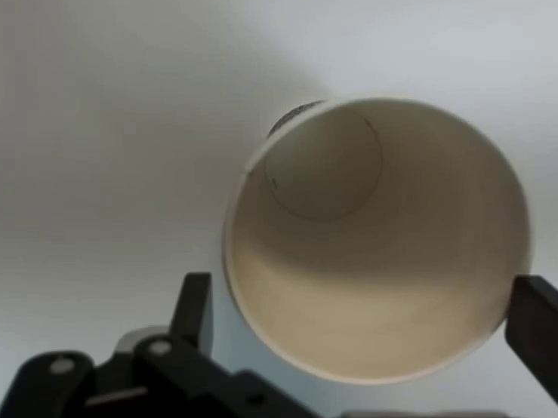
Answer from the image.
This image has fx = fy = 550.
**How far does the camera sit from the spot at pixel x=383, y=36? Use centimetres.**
about 27.4 cm

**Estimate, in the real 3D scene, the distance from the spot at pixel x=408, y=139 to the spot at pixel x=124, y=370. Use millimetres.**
about 155 mm

